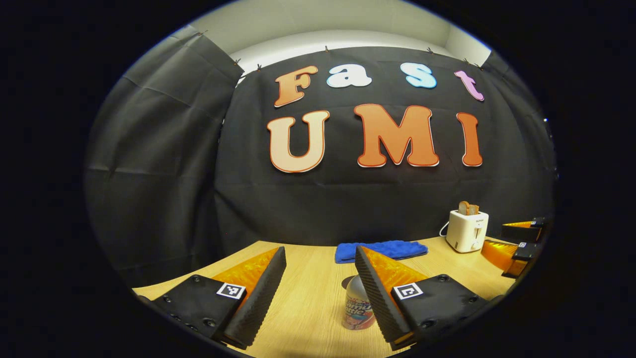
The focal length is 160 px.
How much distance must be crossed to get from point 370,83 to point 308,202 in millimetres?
674

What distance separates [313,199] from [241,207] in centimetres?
32.1

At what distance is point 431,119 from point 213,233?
1.111 meters

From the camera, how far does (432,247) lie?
429 mm

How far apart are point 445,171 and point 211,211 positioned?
1020mm

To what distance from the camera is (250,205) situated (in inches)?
24.53

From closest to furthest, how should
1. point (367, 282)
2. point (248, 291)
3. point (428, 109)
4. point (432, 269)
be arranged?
point (248, 291) < point (367, 282) < point (432, 269) < point (428, 109)

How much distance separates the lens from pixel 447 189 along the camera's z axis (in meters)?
0.486

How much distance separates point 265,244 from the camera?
59.9 cm

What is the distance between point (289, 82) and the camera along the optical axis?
66.9 centimetres

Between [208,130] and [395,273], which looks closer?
[395,273]

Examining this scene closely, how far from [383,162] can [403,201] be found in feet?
0.587

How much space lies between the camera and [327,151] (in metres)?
0.586

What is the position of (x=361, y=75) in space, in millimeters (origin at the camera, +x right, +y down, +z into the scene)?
(213, -594, 591)

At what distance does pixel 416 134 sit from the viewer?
512 millimetres

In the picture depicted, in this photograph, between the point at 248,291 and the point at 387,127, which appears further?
the point at 387,127

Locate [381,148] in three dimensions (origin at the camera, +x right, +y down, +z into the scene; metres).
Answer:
(0.234, -0.139, 0.542)

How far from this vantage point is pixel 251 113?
2.223 ft

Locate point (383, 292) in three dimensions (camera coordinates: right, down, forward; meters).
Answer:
(0.037, 0.072, 0.064)

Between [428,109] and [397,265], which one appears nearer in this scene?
[397,265]

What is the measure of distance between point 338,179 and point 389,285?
0.509 metres

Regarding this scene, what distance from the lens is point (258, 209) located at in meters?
0.619

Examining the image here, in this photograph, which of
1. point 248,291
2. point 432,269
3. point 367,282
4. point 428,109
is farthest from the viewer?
point 428,109
